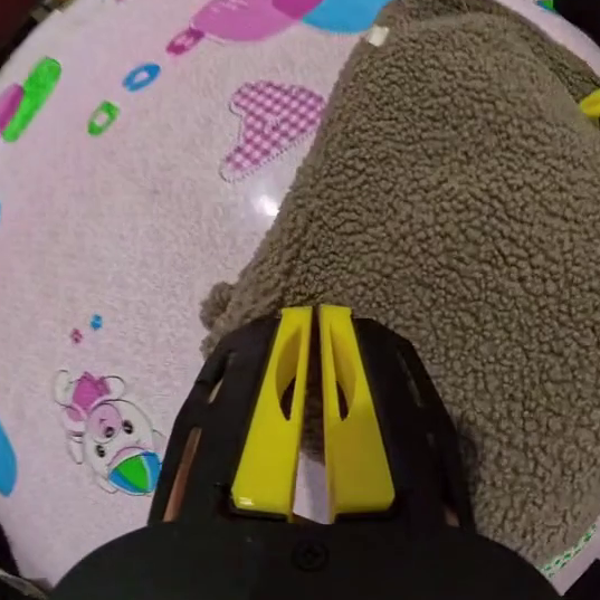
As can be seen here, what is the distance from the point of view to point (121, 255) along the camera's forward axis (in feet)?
0.76

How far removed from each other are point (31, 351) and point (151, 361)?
15.5cm

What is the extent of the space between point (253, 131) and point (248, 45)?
0.10 m

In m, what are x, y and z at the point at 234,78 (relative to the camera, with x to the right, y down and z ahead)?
(-0.056, -0.191, 0.231)

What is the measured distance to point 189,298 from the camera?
0.719 feet

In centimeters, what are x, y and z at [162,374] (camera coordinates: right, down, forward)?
(-10.3, 5.5, 21.8)

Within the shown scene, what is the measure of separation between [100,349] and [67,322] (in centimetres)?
4.7

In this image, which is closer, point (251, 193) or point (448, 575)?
point (448, 575)

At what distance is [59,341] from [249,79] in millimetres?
284

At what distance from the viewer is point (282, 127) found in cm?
22.0

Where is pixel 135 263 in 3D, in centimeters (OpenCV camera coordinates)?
(-12.9, -3.0, 22.8)

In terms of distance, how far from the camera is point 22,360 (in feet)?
0.80

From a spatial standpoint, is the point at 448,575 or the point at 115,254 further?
the point at 115,254

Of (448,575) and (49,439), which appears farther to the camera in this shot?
(49,439)

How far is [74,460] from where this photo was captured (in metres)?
0.23

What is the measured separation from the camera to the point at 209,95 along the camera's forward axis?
0.23 m

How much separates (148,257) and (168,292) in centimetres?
3.4

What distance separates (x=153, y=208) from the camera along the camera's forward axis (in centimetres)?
22.9

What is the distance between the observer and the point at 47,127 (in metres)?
0.26

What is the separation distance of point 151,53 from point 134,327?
28.2cm

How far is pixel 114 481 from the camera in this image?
22.0 centimetres
